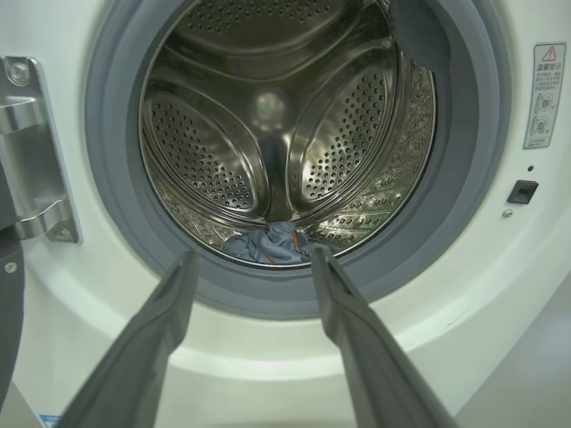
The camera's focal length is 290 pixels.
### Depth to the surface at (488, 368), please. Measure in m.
0.366 meters.

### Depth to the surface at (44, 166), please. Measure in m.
0.182 meters.

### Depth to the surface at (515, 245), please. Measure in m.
0.282 meters.

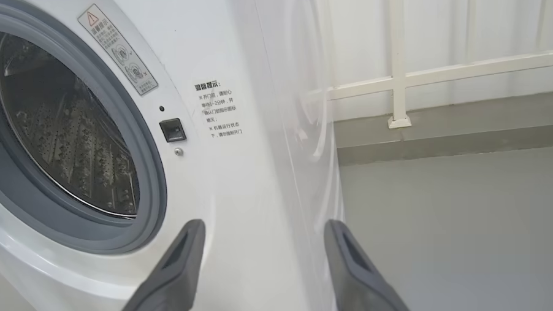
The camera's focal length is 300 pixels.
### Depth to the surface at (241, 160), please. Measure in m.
0.244 meters.

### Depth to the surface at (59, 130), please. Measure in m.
0.572 meters.

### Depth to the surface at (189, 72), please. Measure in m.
0.220 meters.

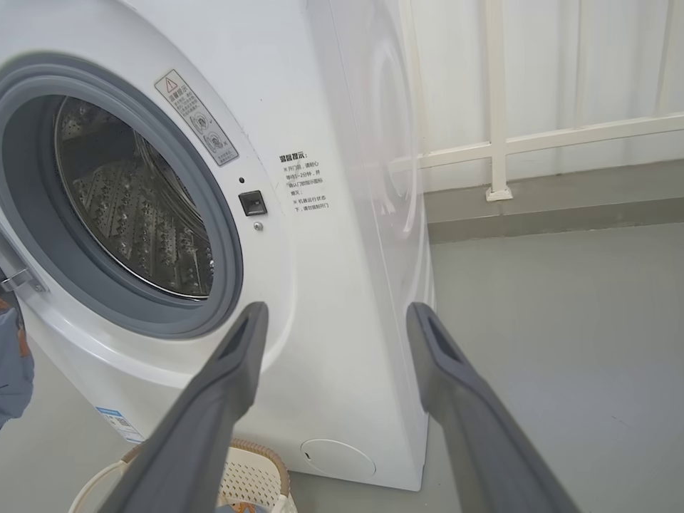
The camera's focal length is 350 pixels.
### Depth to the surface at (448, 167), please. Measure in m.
1.020 meters.

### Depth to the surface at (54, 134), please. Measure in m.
0.396 meters.

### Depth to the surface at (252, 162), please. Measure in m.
0.270 meters.

